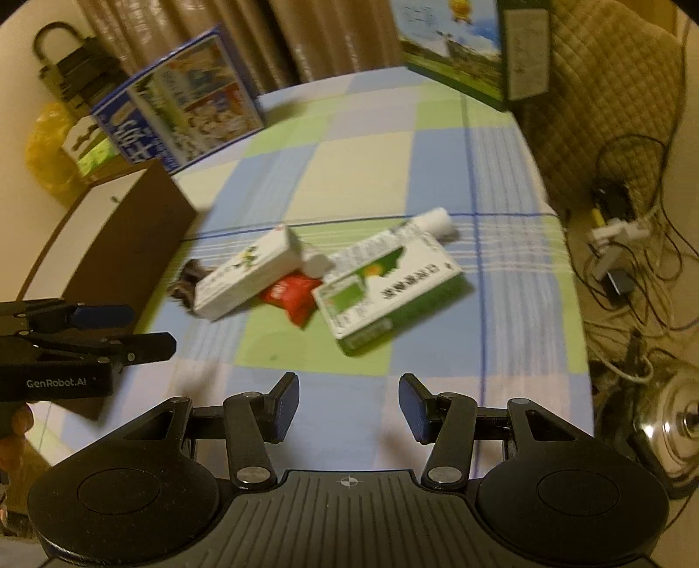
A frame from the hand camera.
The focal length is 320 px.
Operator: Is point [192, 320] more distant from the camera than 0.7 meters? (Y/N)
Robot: N.
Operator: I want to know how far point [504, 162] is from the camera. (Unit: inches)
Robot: 12.9 inches.
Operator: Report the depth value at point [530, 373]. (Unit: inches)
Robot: 8.3 inches.
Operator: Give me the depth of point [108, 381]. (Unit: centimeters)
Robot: 13.5 centimeters.
